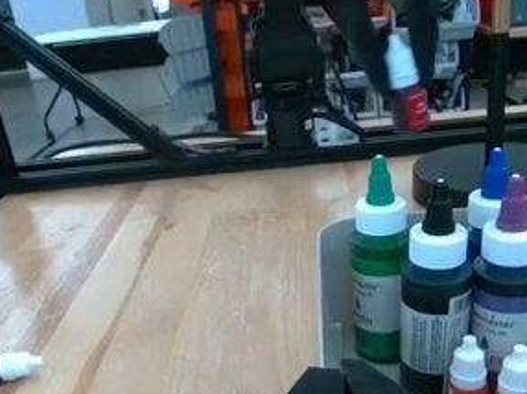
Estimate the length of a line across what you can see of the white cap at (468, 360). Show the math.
Actual span ~ 2.6 cm
Edges: (468, 336), (468, 389)
Span in pixels = 389 - 336 = 53 px
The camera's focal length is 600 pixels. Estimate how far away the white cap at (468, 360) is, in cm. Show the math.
Distance = focal length * actual span / span in pixels = 600 * 2.6 / 53 = 29.4 cm
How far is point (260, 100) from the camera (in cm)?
70.0
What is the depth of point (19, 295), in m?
0.487
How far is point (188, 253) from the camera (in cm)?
52.5
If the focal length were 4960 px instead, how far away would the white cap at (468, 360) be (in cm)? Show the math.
Distance = focal length * actual span / span in pixels = 4960 * 2.6 / 53 = 243.3 cm
